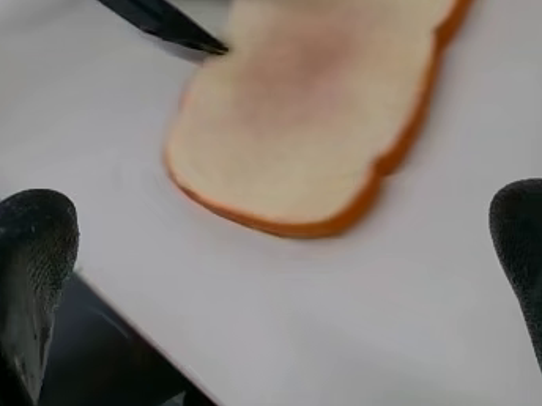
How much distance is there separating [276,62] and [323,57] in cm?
2.1

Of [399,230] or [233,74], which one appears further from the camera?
[233,74]

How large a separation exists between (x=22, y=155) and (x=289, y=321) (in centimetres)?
16.8

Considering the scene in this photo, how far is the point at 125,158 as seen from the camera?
0.28m

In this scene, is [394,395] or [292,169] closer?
[394,395]

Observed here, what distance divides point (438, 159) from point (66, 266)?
16.9 cm

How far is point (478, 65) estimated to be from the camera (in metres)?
0.24

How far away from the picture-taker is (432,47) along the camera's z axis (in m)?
0.25

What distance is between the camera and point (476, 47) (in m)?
0.25

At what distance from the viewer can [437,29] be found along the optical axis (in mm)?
251

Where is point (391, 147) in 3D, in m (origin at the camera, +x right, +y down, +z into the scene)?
(0.045, -0.021, 0.238)

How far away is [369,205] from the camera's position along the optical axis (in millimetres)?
236

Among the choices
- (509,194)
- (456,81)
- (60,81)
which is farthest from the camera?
(60,81)

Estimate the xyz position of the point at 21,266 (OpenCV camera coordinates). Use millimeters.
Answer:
(-32, 8, 78)

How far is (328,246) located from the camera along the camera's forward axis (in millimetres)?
235

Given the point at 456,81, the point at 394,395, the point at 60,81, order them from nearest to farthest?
the point at 394,395 → the point at 456,81 → the point at 60,81

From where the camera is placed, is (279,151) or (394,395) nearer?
(394,395)

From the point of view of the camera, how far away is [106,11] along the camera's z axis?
0.33 meters

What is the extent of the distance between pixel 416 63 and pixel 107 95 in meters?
0.15

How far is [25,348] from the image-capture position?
7.6cm

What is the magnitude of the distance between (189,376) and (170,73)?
5.56 inches

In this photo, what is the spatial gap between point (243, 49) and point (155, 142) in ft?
0.19

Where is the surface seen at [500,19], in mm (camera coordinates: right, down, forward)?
(91, -73, 250)
